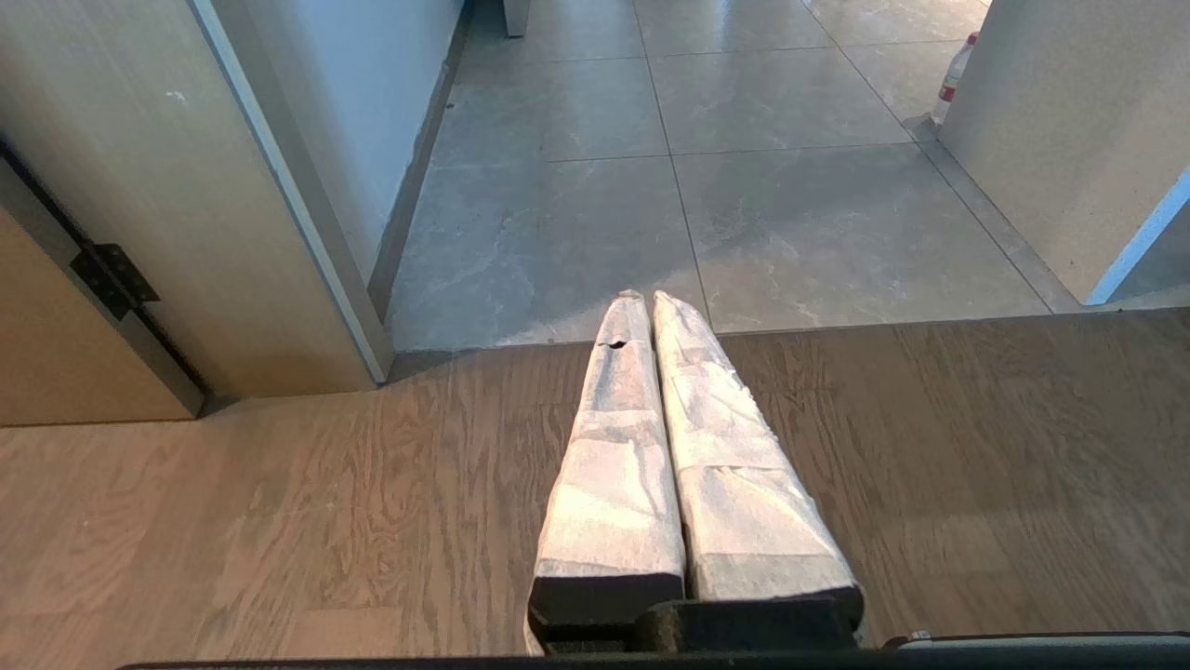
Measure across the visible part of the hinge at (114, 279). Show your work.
Physical size ≈ 6.0 cm
Edges: (96, 295), (132, 264)
Size in the image = √((132 − 96)² + (295 − 264)²) = 48 px
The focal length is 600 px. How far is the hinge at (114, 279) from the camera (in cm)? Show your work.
Distance from the camera = focal length × physical size / size in the image = 600 × 6.0 / 48 = 75.0 cm
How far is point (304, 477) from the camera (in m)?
0.875
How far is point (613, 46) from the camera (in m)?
1.945
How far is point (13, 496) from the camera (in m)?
0.869
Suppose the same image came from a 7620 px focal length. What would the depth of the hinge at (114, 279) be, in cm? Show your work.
Distance from the camera = focal length × physical size / size in the image = 7620 × 6.0 / 48 = 952.5 cm
